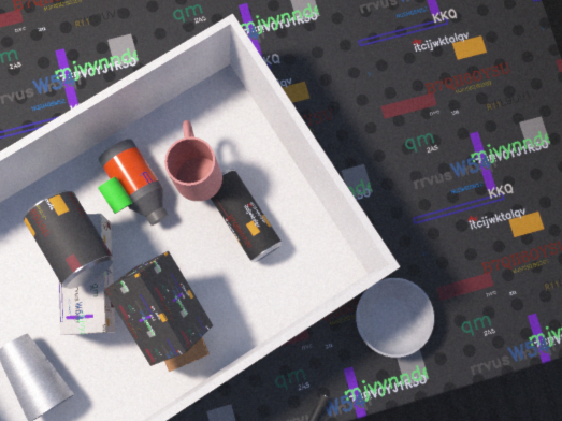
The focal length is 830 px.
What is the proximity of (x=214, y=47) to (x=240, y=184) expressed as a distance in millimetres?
196

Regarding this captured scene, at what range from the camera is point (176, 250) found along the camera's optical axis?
1.215 metres

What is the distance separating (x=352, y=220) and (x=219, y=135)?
264 millimetres

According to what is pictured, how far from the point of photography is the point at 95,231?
3.486 feet

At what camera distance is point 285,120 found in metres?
1.136

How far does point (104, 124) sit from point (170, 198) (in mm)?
147

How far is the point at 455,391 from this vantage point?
1.915 meters

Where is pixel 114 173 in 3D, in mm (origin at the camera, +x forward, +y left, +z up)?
(1175, 237, 53)

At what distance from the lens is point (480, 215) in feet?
4.120

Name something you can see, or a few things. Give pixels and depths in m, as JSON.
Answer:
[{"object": "bottle", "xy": [135, 179], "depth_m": 1.169}, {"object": "can", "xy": [68, 238], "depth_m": 1.035}, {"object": "bowl", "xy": [394, 317], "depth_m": 1.221}, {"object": "cup", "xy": [32, 377], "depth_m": 1.113}]

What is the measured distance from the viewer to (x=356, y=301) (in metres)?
1.225

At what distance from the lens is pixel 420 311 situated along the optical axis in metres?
1.211

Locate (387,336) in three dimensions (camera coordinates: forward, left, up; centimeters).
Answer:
(121.6, -15.6, -18.6)

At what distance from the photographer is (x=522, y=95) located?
1288 millimetres
